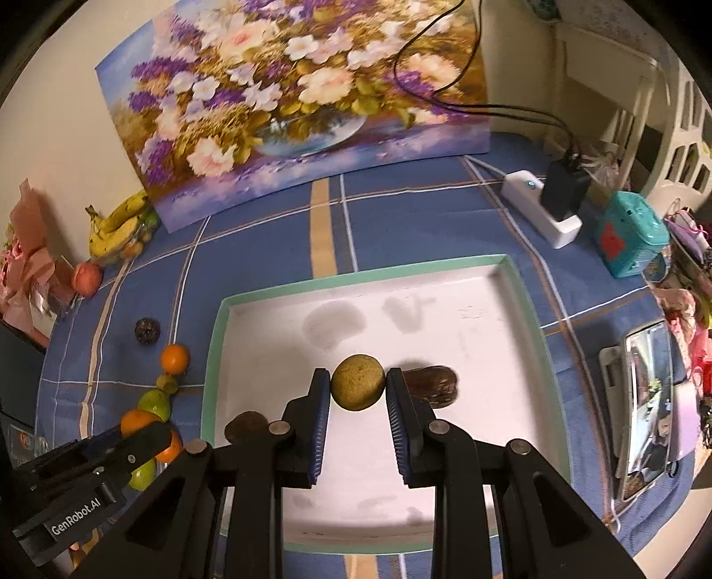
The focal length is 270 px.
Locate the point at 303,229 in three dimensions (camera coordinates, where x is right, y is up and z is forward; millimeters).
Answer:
(-64, 94, 324)

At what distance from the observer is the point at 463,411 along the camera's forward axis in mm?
194

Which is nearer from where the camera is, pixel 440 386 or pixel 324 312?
pixel 440 386

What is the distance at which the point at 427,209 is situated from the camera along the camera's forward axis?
310 mm

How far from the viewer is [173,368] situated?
0.800 feet

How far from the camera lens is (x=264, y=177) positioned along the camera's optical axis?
0.372 metres

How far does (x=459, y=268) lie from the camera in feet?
0.789

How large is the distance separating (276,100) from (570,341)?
0.455 meters

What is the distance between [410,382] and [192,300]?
28.5cm

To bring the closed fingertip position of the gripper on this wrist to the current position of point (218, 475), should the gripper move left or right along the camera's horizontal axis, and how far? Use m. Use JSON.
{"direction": "left", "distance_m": 0.040}

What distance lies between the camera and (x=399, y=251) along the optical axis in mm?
280

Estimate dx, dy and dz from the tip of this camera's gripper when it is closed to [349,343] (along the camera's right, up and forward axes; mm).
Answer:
(-6, 3, 113)

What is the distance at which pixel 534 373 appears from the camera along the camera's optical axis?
18.9 centimetres

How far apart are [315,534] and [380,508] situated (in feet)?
0.194

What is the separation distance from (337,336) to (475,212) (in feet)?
0.729

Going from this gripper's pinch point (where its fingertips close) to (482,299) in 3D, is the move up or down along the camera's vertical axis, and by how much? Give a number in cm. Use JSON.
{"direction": "up", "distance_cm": 4.2}

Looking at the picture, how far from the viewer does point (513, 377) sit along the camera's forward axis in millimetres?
197

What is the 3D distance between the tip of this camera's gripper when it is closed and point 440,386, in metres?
0.081

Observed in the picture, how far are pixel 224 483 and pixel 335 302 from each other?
0.700 ft

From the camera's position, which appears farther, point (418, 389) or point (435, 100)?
point (435, 100)

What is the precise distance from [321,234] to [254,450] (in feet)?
0.911

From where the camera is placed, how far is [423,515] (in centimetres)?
15.7

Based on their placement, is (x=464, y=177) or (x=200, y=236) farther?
(x=200, y=236)

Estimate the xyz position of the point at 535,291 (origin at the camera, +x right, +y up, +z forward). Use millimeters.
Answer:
(180, 14, 229)

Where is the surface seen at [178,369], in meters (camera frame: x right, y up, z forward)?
(-0.192, -0.070, 0.247)

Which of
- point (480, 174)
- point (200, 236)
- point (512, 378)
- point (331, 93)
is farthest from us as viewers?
point (200, 236)

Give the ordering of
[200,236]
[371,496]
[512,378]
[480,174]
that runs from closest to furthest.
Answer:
[371,496]
[512,378]
[480,174]
[200,236]
